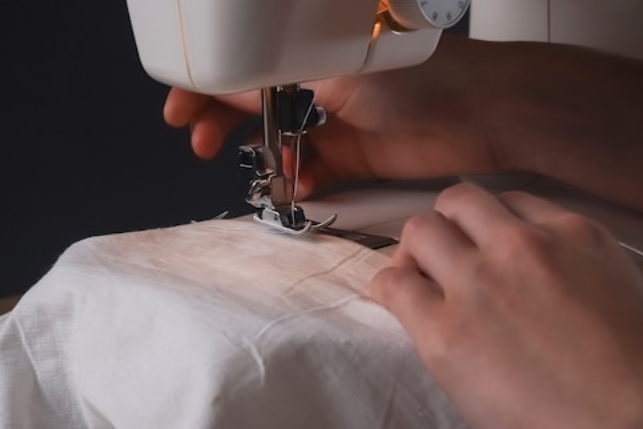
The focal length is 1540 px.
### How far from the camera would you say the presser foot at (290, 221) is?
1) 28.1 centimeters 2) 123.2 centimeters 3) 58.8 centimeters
3)

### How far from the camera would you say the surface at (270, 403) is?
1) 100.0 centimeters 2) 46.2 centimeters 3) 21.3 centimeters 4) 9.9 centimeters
2)

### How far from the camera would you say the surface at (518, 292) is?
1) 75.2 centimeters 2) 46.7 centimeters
2)

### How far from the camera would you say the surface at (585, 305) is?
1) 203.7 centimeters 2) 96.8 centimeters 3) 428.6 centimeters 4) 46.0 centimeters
4)

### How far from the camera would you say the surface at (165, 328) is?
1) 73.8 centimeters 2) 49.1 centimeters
2)

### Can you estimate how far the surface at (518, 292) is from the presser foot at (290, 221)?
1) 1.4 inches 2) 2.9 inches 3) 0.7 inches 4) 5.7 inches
4)

